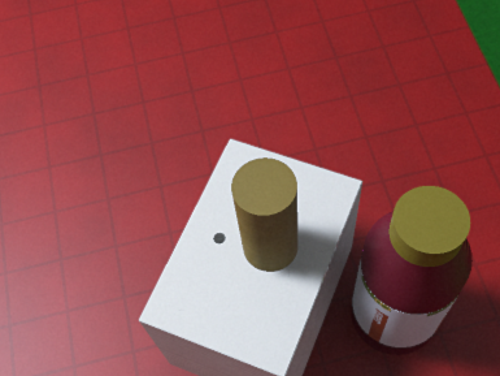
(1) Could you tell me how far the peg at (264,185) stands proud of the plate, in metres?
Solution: 0.055 m.
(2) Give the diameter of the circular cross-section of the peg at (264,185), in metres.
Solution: 0.025 m.
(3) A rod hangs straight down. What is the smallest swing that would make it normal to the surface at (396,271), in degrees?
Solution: 64 degrees.
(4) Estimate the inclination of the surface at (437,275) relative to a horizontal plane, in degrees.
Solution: 64 degrees.
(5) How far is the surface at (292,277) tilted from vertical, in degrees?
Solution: 90 degrees.
